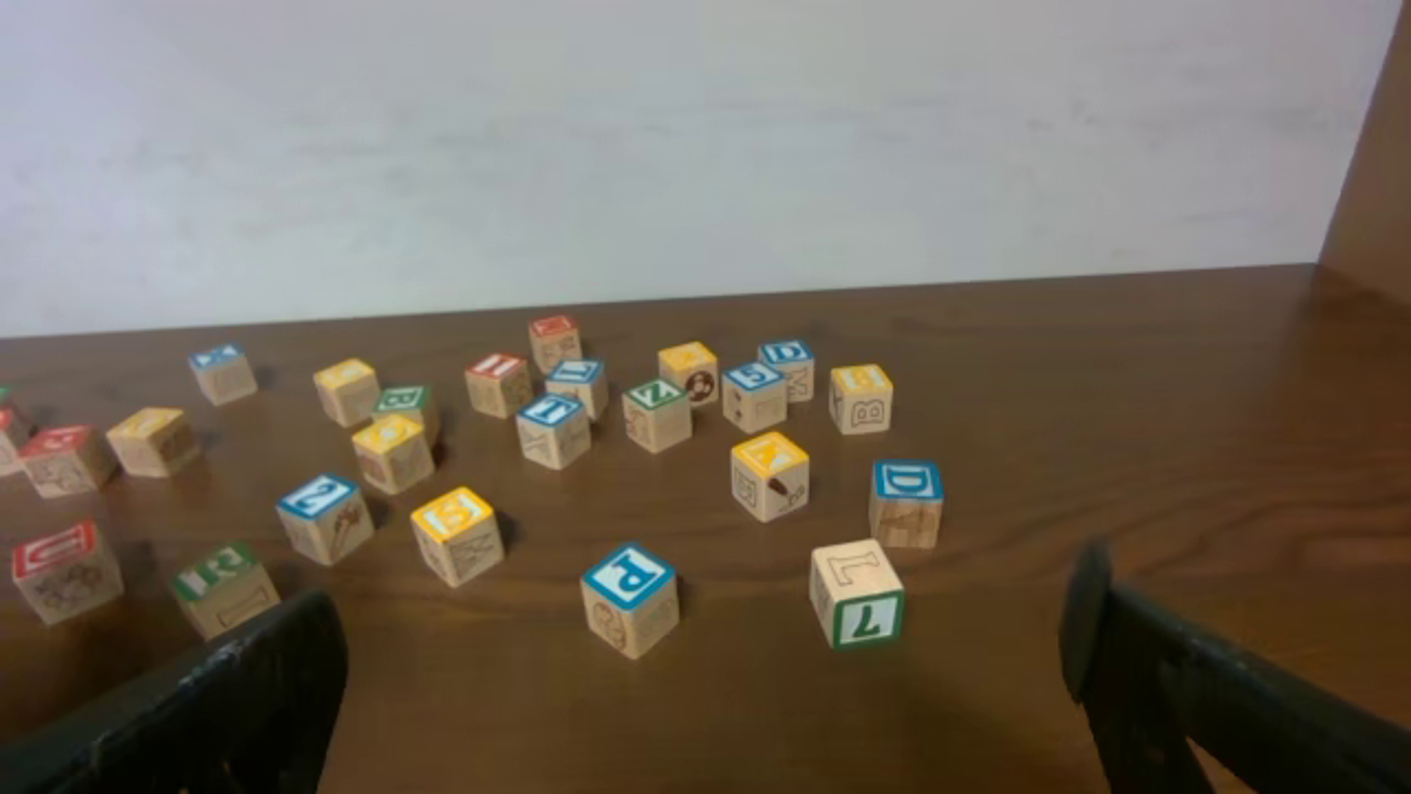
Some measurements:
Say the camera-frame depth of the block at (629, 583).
29.5 centimeters.

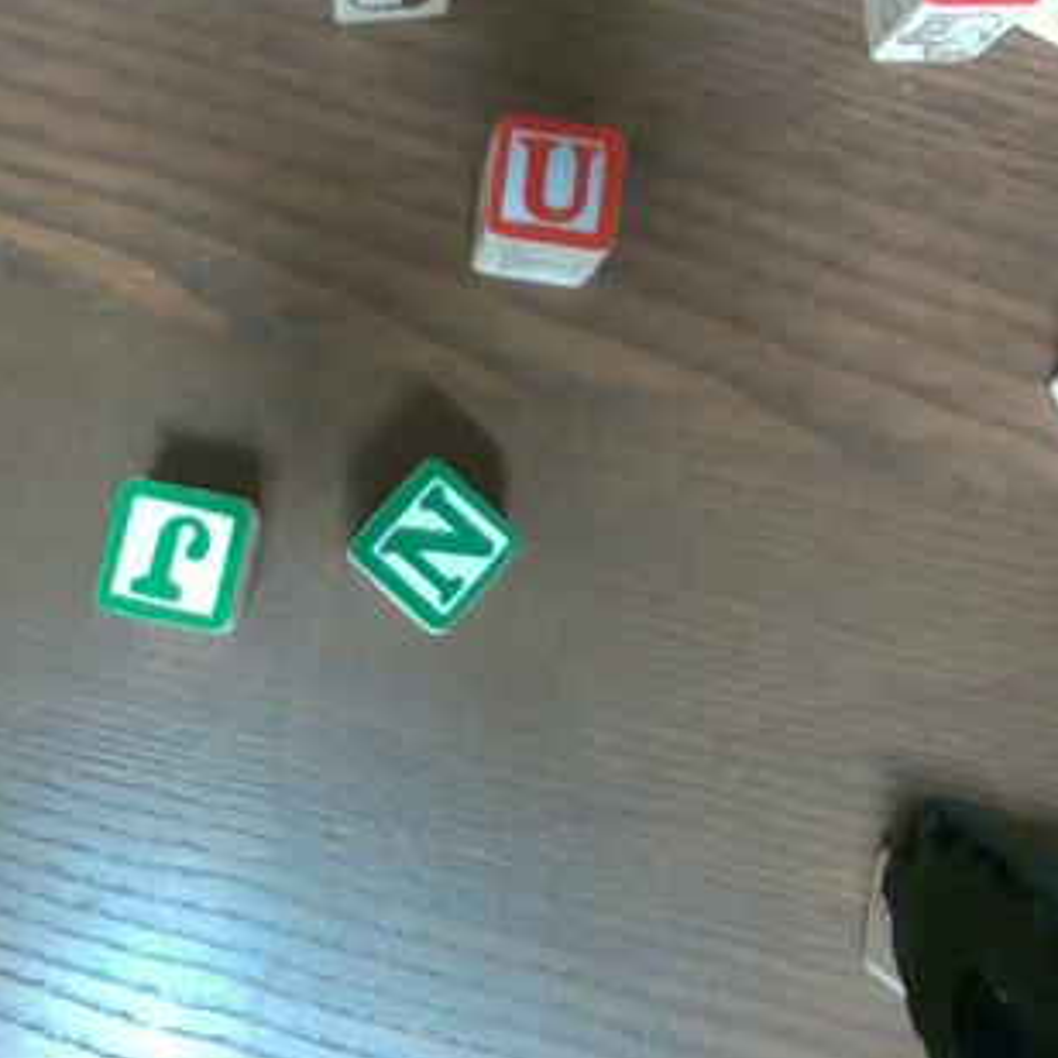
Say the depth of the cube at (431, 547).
25.0 centimeters.

